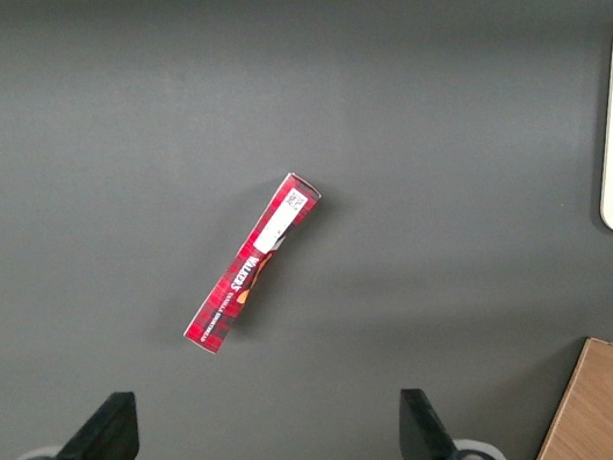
<question>How far into the scene is the spot at <352, 356>, counting from the camera? A rough figure will do.</question>
<answer>Close to 58 centimetres.</answer>
<question>Give the depth of the spot at <223, 266> relative to the camera. A rough figure will do.</question>
<answer>I'd estimate 56 centimetres.</answer>
<question>What is the depth value of the spot at <189, 174>? A rough figure will do.</question>
<answer>Approximately 55 centimetres.</answer>
<question>Range to the spot at <561, 237>? A rough figure will do.</question>
<answer>57 centimetres or so.</answer>
<question>Estimate how far from the lens the spot at <197, 371> is. A rough figure will do.</question>
<answer>Roughly 57 centimetres.</answer>
<question>From the camera, how far is the spot at <136, 260>? A rough figure will do.</question>
<answer>It's roughly 56 centimetres from the lens.</answer>
